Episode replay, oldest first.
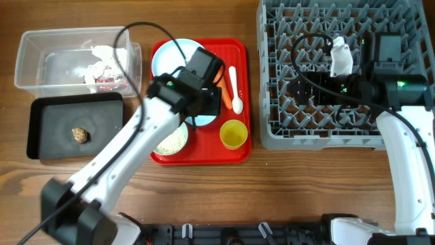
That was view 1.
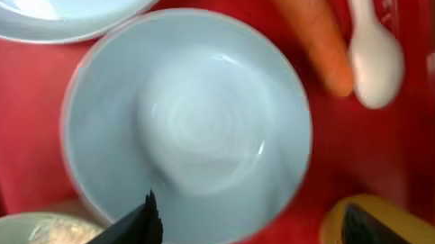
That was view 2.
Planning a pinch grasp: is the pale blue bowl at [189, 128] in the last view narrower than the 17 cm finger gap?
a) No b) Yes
b
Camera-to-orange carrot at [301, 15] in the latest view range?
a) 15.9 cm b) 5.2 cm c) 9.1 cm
a
